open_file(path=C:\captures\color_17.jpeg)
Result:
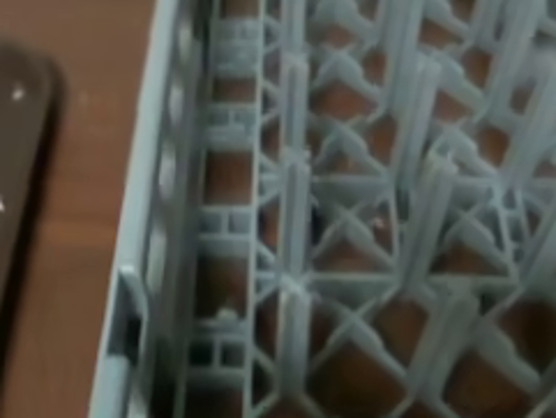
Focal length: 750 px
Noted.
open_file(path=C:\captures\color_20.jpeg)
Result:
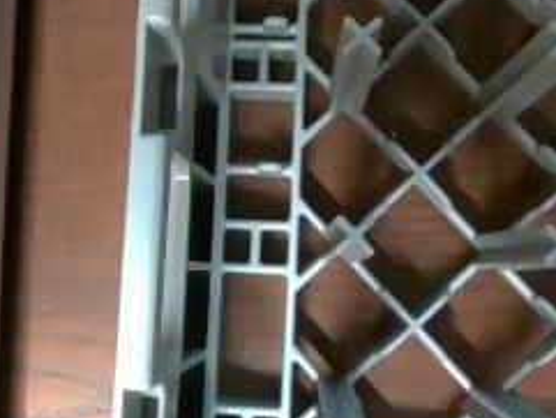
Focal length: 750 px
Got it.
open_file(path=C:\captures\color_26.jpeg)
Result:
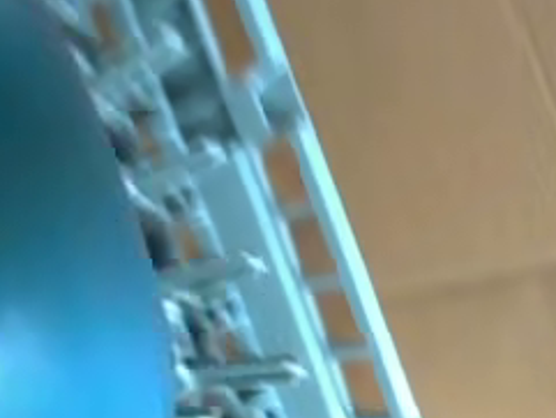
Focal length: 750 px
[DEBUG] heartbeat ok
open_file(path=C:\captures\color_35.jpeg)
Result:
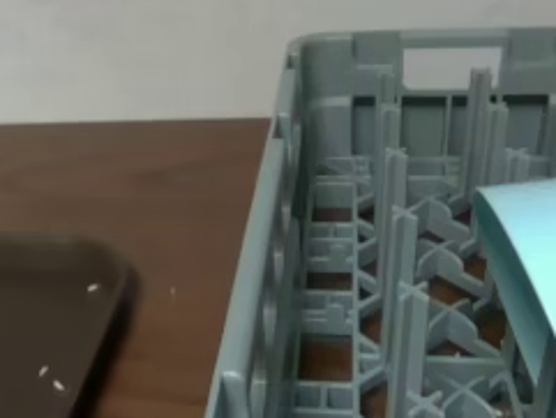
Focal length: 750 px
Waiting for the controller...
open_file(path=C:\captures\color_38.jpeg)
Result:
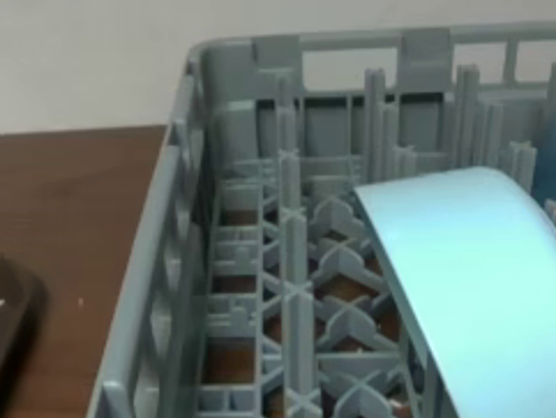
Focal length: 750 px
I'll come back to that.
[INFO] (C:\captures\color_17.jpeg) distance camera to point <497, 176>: 36.9 cm
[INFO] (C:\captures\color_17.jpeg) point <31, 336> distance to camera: 32.6 cm
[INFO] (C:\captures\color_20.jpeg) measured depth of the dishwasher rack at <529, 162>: 28.6 cm
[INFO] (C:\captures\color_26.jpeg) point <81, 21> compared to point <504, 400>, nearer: point <81, 21>
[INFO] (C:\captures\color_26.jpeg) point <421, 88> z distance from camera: 42.0 cm
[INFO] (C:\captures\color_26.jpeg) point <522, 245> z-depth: 42.5 cm
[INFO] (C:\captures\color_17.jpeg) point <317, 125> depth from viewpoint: 38.5 cm
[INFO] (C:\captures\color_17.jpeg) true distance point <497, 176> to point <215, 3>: 18.6 cm
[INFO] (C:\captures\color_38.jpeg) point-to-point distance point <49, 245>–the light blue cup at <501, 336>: 31.9 cm
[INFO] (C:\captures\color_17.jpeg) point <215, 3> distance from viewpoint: 43.4 cm
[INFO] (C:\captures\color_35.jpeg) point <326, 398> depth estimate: 31.9 cm
